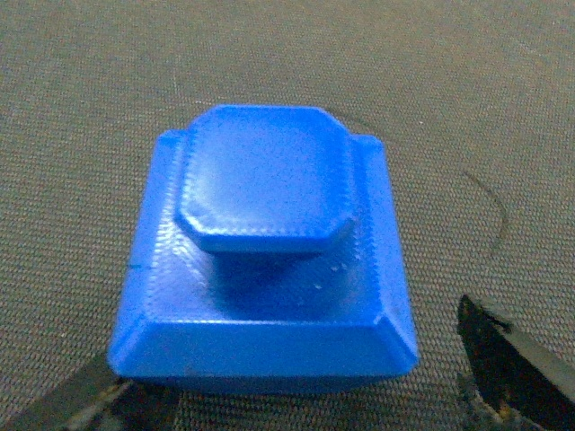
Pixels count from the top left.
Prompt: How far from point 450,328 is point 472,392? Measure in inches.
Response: 1.0 in.

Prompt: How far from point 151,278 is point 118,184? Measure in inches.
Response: 3.6 in.

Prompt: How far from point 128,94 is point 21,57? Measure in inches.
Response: 2.5 in.

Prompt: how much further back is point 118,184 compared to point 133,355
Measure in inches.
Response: 3.2 in.

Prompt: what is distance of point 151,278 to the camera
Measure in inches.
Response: 2.5 in.

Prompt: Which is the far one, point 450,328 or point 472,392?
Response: Point 450,328.

